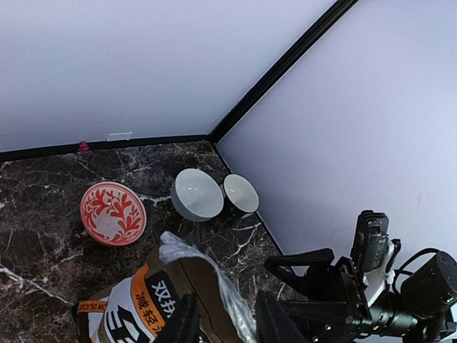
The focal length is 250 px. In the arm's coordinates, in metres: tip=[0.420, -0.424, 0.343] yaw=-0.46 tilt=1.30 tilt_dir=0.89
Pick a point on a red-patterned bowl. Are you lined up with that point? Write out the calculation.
Red-patterned bowl: pixel (113, 214)
Where the gripper would land if it went straight down: (211, 308)
Offset right in the image ≈ -0.021 m
Offset up in the image ≈ 0.214 m
Image right, in the arm's axes = (cos(yaw), sin(yaw)) = (cos(-0.46), sin(-0.46)) = (0.896, -0.444)
Image up, in the arm's axes = (-sin(yaw), cos(yaw)) = (0.444, 0.896)
Move = offset right × image right + offset up × image up = -0.021 × (0.896, -0.444) + 0.214 × (0.444, 0.896) = (0.076, 0.201) m
New position = tip + move = (0.420, -0.424) + (0.076, 0.201) = (0.496, -0.223) m
Length of the move = √(0.076² + 0.201²) = 0.215 m
Lined up (within 0.02 m)? 0.215 ≥ 0.02, so no
